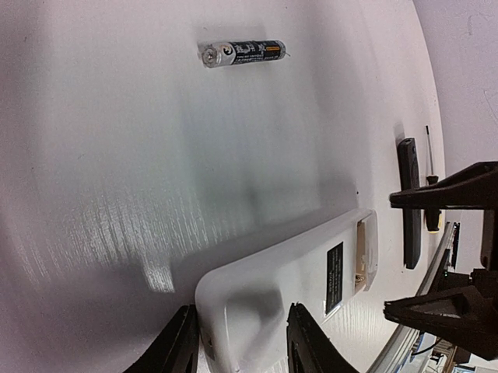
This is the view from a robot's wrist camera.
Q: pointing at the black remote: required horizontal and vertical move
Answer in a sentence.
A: The sideways and vertical offset from the gripper's axis to the black remote is 16.5cm to the right and 1.7cm up.
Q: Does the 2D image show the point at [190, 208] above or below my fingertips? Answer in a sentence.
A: In the 2D image, the point at [190, 208] is above the fingertips.
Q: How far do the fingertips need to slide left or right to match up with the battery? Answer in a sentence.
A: The side-to-side move that centers the gripper on the battery is 0.7cm to the left.
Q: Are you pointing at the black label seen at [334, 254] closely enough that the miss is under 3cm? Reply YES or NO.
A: NO.
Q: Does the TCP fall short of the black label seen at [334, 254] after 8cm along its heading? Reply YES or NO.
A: NO.
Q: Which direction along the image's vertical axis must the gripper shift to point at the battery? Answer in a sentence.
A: To point right at the battery, the image-frame shift for the gripper is up.
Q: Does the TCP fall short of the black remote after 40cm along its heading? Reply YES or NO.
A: NO.
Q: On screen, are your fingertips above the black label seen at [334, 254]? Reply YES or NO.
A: NO.
